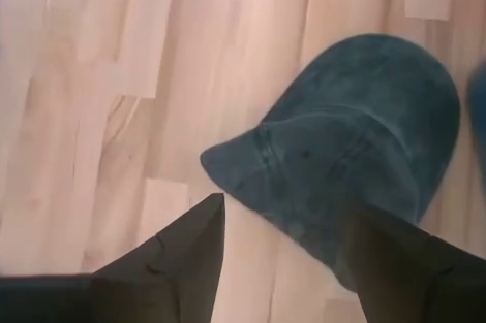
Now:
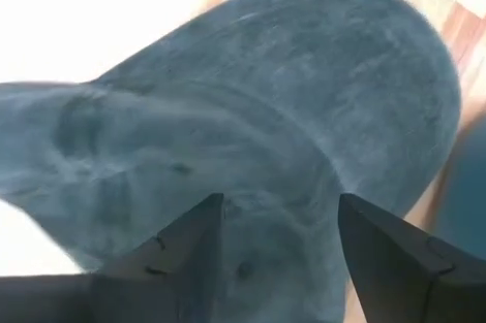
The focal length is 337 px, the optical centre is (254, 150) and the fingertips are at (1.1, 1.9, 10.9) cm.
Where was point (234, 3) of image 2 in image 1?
[306, 71]
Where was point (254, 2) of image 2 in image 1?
[314, 67]
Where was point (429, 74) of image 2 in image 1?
[415, 62]
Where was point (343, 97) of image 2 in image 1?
[372, 88]
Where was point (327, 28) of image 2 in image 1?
[352, 63]
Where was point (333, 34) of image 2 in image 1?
[355, 64]
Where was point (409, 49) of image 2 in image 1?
[398, 55]
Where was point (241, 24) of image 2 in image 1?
[312, 78]
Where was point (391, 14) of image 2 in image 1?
[382, 43]
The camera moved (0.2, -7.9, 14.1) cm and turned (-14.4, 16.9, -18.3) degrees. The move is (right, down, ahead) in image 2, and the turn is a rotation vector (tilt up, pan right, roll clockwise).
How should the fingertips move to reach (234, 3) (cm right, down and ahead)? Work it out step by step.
Match in image 1: (306, 71)
Lens distortion: small
With the camera's turn undone = (306, 71) rotated by (14.4, -16.9, 18.3) degrees = (246, -17)
Disparity in y = -17 - 3 = -20 px
Pixels from centre = -17 - 150 = -167 px
Depth = (focal length * move down - pixels from centre * move ahead) / disparity = (337 * (-7.9) - (-167) * 14.1) / (-20) = (-2662.3 - (-2354.7)) / (-20) = -307.6 / (-20) = 15.4 cm
Right of the camera = (x - centre x) * depth / focal length = (234 - 254) * 15.4 / 337 = -0.9 cm
Down from the camera = (y - centre y) * depth / focal length = (3 - 150) * 15.4 / 337 = -6.7 cm
Offset = (right, down, depth) - fingertips = (-0.9, -6.7, 15.4) - (1.1, 1.9, 10.9) = (-2.0, -8.6, 4.5) cm
Between the fingers? no
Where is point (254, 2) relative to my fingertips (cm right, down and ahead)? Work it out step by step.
Match in image 1: (314, 67)
Lens distortion: small
With the camera's turn undone = (314, 67) rotated by (14.4, -16.9, 18.3) degrees = (255, -18)
Disparity in y = -18 - 2 = -20 px
Pixels from centre = -18 - 150 = -168 px
Depth = (focal length * move down - pixels from centre * move ahead) / disparity = (337 * (-7.9) - (-168) * 14.1) / (-20) = (-2662.3 - (-2368.8)) / (-20) = -293.5 / (-20) = 14.7 cm
Right of the camera = (x - centre x) * depth / focal length = (254 - 254) * 14.7 / 337 = 0.0 cm
Down from the camera = (y - centre y) * depth / focal length = (2 - 150) * 14.7 / 337 = -6.5 cm
Offset = (right, down, depth) - fingertips = (0.0, -6.5, 14.7) - (1.1, 1.9, 10.9) = (-1.1, -8.4, 3.8) cm
Between the fingers? no
